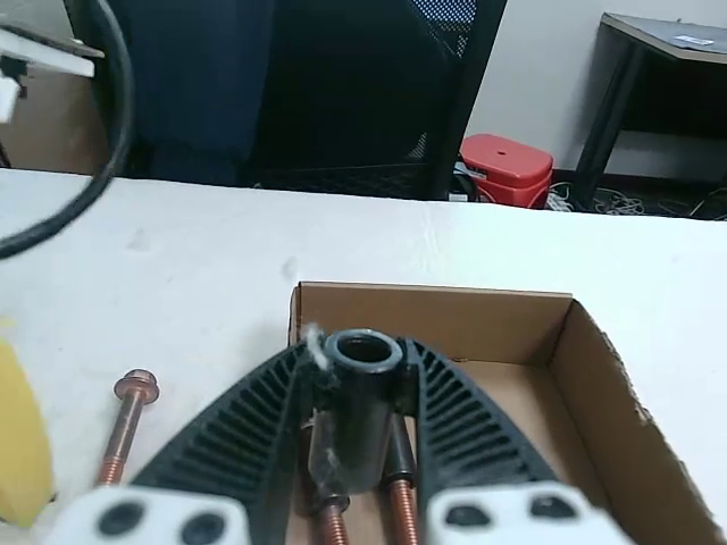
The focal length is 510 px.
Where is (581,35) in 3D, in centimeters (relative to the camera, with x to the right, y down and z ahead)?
(66.6, -76.3, 165.5)

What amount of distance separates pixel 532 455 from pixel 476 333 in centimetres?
21.2

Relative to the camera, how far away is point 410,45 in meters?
0.650

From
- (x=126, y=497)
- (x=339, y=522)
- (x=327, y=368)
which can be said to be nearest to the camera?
(x=126, y=497)

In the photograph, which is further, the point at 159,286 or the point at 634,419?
the point at 159,286

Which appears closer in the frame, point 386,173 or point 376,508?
point 376,508

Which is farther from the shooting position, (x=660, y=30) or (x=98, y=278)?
(x=660, y=30)

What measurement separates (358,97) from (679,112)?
1596mm

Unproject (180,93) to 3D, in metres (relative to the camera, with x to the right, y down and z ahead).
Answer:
(-0.208, -0.192, 0.551)

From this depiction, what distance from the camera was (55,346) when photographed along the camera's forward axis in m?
0.282

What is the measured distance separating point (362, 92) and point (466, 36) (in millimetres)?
153

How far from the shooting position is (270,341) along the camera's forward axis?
0.302m

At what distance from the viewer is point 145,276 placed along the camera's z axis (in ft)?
1.118

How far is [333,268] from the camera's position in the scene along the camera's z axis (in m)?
0.370

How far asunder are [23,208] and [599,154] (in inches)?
70.81

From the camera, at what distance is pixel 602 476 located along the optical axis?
250mm

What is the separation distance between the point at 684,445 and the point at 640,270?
177 millimetres

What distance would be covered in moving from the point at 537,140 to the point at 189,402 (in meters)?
1.832

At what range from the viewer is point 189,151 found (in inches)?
23.32

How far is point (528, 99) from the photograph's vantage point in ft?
5.793

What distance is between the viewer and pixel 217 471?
8.7 centimetres

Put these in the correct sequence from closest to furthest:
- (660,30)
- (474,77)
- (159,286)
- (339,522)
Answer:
(339,522)
(159,286)
(474,77)
(660,30)

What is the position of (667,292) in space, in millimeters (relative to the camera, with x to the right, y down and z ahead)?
(225, 15, 395)
